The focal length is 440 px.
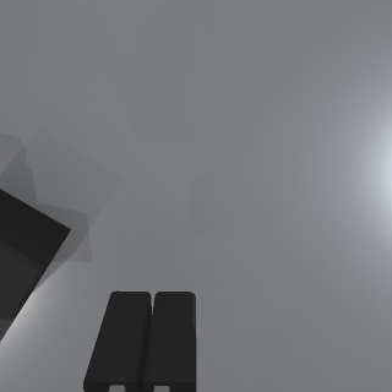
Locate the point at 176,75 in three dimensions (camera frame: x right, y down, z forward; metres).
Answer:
(-0.006, -0.038, 0.134)

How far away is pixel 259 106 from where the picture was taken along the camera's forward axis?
0.452 ft

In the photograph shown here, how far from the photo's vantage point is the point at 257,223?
150 mm

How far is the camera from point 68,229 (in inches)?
5.75

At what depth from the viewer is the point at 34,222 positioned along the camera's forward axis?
0.452ft

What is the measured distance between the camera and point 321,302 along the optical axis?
6.31 inches

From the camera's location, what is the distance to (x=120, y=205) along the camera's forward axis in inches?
5.78

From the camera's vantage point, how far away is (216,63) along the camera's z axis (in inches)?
5.25

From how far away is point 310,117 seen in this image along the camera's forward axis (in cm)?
14.0

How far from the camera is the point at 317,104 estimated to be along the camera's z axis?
0.138 metres
